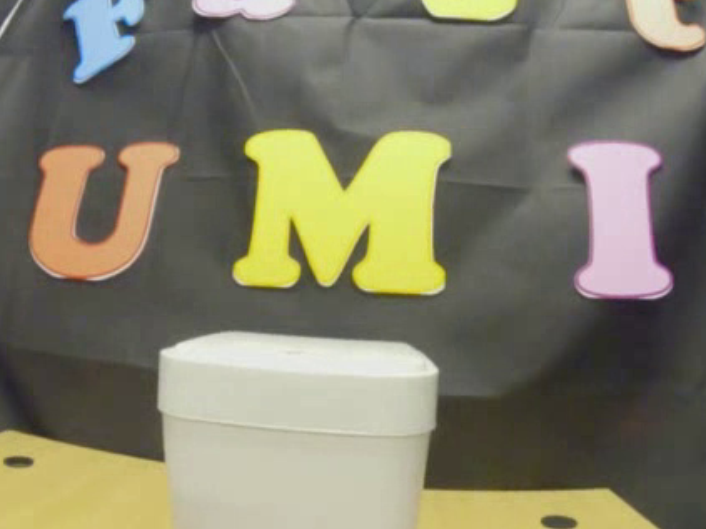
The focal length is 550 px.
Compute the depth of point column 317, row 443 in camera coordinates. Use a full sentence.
The camera is separated from point column 317, row 443 by 0.346 meters.
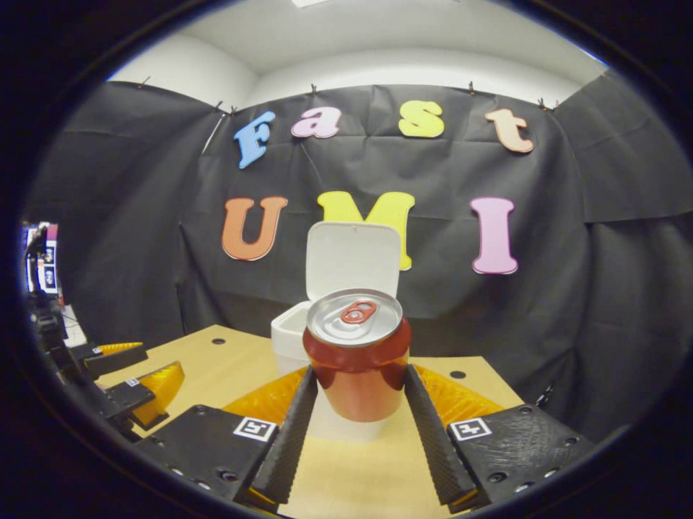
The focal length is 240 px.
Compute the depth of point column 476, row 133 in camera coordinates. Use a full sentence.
The camera is separated from point column 476, row 133 by 0.682 meters.
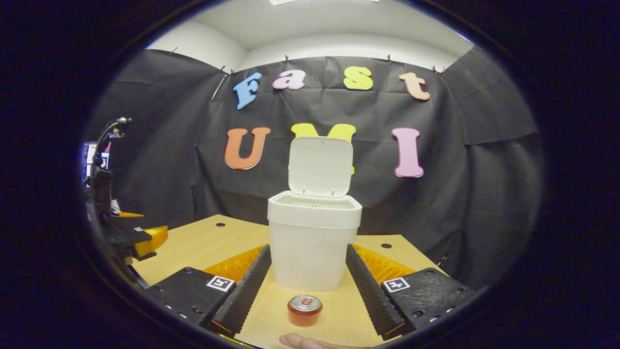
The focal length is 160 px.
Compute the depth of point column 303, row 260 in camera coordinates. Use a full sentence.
The camera is separated from point column 303, row 260 by 0.311 meters.
